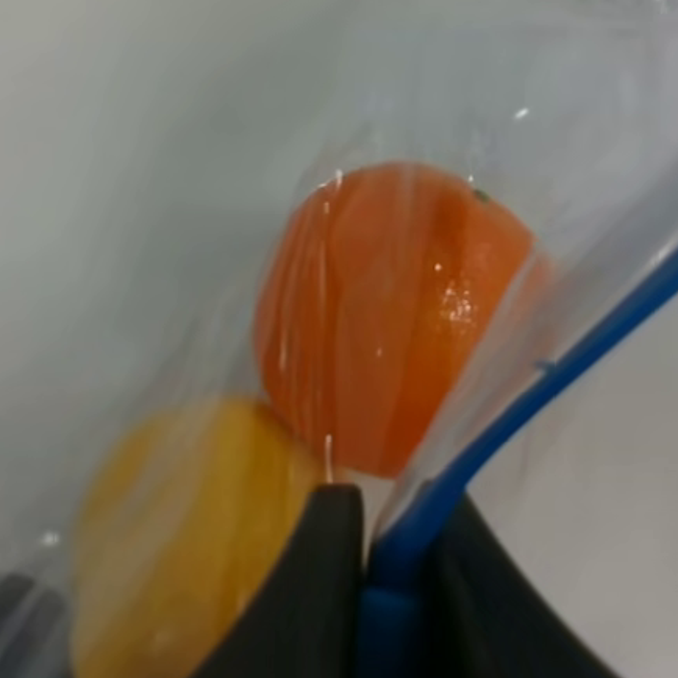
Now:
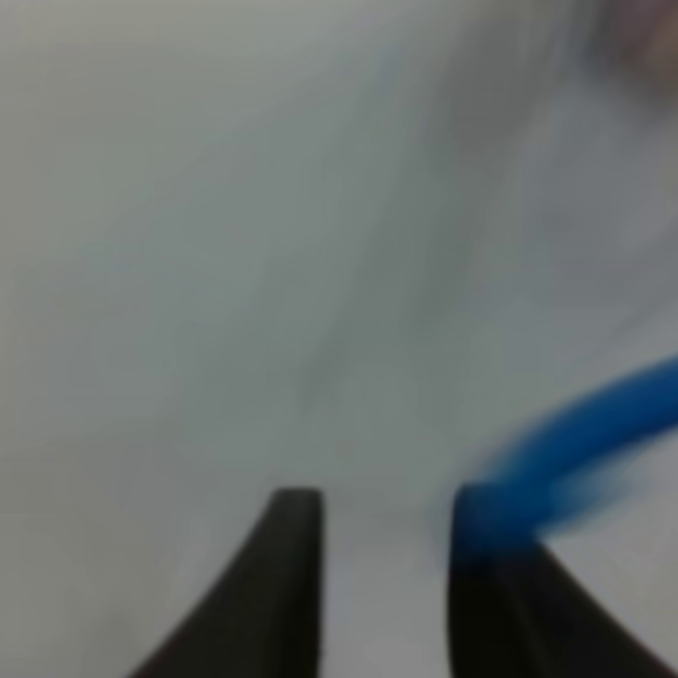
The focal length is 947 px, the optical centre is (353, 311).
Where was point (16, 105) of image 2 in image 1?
out of view
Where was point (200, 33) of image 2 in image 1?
out of view
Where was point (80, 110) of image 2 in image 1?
out of view
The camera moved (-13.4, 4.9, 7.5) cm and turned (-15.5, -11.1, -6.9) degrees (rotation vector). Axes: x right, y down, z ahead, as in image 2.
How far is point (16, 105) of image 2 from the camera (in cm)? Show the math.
Match in image 1: out of view, so can't triangulate
Depth by eye ≈ 30.9 cm
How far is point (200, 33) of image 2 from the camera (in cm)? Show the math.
Match in image 1: out of view, so can't triangulate
Depth by eye ≈ 28.7 cm
